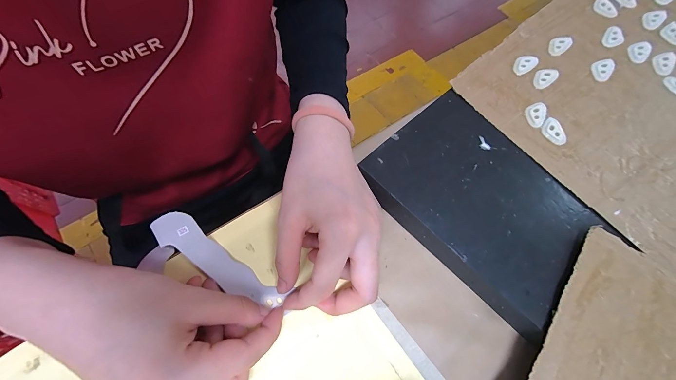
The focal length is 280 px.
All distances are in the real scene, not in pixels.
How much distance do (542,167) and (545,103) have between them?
0.217 ft

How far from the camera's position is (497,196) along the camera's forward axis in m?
0.236

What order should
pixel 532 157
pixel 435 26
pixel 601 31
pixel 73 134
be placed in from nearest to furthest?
pixel 73 134, pixel 532 157, pixel 601 31, pixel 435 26

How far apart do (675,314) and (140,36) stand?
0.408 m

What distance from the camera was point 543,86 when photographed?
10.75 inches

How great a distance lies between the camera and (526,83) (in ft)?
0.907

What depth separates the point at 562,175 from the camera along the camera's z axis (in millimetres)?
243

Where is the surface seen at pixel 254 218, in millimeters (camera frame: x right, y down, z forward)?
(-71, 24, 241)

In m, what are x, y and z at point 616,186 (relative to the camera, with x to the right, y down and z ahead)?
(0.228, -0.003, 0.233)

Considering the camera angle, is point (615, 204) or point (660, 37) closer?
point (615, 204)

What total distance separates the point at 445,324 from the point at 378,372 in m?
0.062

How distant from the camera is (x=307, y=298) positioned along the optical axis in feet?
0.623

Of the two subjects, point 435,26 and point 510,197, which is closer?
point 510,197

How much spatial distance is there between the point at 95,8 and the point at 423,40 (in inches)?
63.41

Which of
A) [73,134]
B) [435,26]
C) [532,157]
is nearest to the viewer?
[73,134]

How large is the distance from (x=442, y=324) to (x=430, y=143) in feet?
0.490

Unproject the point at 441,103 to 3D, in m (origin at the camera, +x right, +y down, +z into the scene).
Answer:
(0.101, -0.085, 0.277)

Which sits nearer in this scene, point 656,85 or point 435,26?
point 656,85

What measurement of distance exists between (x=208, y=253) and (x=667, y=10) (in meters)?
0.478

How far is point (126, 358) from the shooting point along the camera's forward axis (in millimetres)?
137

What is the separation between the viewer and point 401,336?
0.208 m

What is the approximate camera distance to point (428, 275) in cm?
23.1

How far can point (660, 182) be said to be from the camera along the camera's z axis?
0.757 ft
